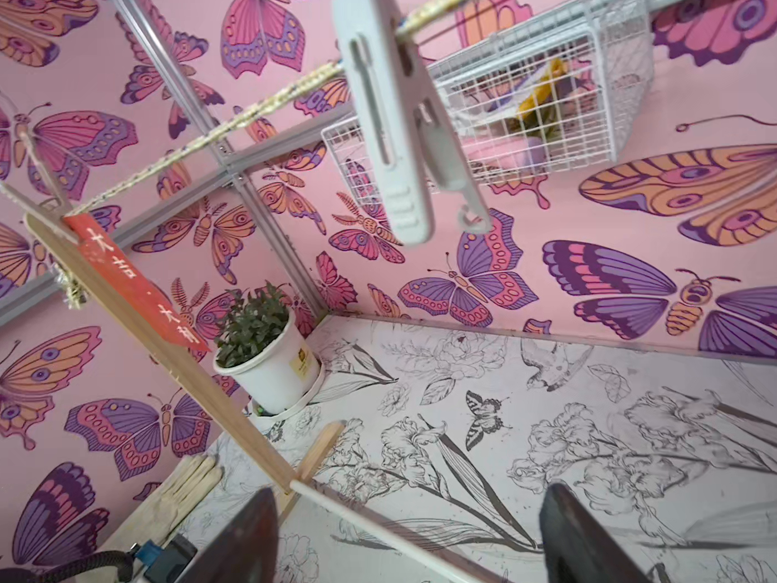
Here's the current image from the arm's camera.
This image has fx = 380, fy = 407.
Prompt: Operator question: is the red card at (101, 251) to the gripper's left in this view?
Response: Yes.

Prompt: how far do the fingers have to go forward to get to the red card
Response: 22.2 cm.

